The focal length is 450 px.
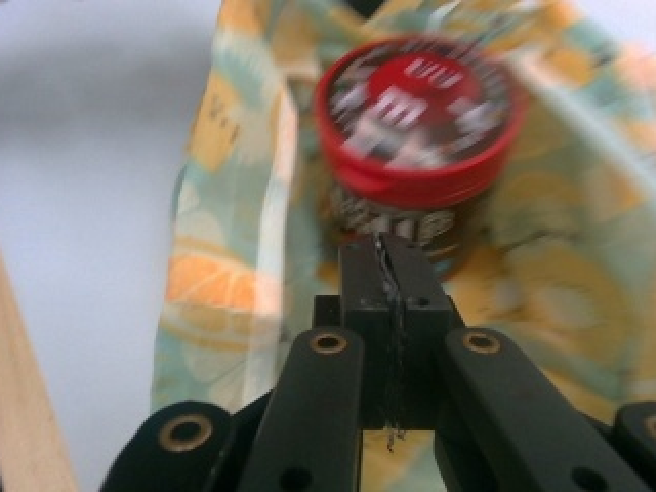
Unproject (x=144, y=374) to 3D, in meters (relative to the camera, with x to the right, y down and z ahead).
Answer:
(-0.073, 0.051, 0.180)

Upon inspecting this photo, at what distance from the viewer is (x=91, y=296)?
200 mm

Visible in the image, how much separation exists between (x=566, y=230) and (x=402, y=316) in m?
0.125

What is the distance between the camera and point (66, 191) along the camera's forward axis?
9.16 inches

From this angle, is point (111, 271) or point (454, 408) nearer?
point (454, 408)

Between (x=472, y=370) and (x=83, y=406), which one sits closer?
(x=472, y=370)

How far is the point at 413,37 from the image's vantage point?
0.153 metres

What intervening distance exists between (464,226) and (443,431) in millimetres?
91

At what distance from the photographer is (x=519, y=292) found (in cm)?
17.0

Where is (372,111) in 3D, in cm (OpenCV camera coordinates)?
(1.4, -4.1, 13.5)

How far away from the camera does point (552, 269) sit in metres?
0.166

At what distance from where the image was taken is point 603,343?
147 millimetres

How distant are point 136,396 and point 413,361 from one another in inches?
5.51

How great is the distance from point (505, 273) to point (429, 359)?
11.8 centimetres

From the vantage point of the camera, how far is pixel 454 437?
0.067 meters

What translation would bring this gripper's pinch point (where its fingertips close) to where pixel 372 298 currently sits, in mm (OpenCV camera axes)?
(-4, 3, -32)

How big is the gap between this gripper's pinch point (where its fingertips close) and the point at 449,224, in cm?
4.4

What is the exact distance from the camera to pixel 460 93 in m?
0.135

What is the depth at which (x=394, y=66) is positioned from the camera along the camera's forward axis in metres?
0.145

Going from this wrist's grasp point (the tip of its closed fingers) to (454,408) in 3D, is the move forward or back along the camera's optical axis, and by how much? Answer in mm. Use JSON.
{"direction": "back", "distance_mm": 45}

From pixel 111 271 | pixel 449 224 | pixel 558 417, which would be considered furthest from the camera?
pixel 111 271

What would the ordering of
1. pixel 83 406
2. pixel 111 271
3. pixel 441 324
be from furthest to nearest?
pixel 111 271
pixel 83 406
pixel 441 324

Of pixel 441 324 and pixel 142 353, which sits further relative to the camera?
pixel 142 353

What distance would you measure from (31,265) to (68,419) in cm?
7.9

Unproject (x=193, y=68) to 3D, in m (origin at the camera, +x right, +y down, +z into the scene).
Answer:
(-0.083, -0.110, 0.277)

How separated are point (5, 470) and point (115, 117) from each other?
0.182 metres

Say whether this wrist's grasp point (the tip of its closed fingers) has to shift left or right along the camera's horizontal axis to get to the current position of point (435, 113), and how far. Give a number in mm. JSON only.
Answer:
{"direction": "right", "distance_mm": 20}
